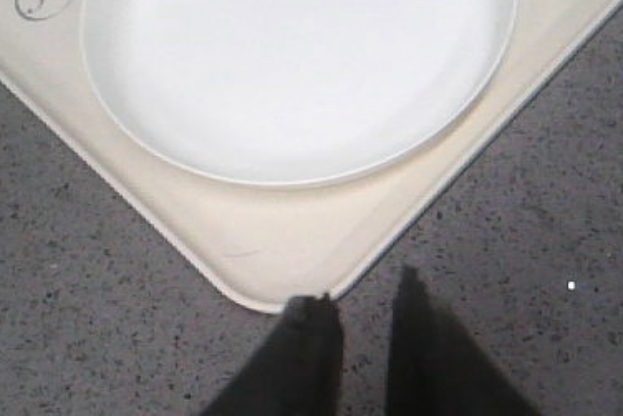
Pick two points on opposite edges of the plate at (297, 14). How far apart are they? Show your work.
Actual size ≈ 18.3 cm
Edges: (83, 12), (514, 12)
Apparent size = 514 - 83 = 431 px
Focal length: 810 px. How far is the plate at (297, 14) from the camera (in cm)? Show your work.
Depth = focal length × actual size / apparent size = 810 × 18.3 / 431 = 34.4 cm
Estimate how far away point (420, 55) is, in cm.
34.1
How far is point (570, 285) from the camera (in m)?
0.291
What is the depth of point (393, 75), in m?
0.337
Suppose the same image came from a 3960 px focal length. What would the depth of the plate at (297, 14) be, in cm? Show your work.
Depth = focal length × actual size / apparent size = 3960 × 18.3 / 431 = 168.1 cm
